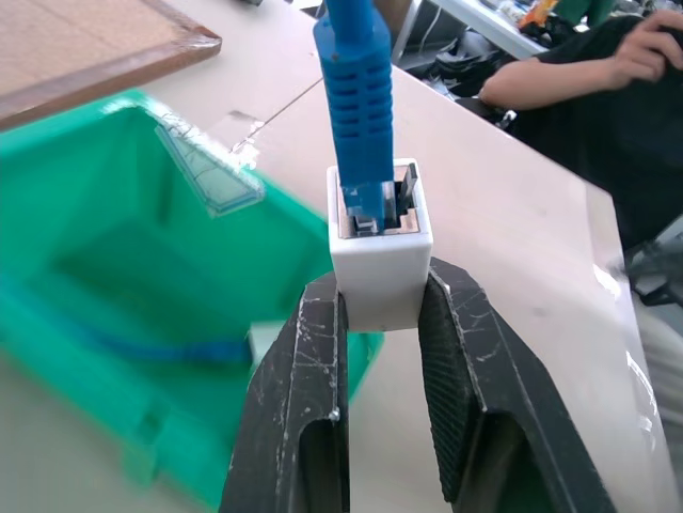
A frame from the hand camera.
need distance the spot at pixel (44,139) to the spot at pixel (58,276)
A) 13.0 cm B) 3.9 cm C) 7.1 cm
C)
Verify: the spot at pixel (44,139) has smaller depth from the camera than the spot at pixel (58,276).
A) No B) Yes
B)
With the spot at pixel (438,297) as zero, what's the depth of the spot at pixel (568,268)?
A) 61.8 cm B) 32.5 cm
B)
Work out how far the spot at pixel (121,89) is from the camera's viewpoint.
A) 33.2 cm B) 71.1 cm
A)
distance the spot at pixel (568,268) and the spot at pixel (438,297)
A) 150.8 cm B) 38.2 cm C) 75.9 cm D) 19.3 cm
B)
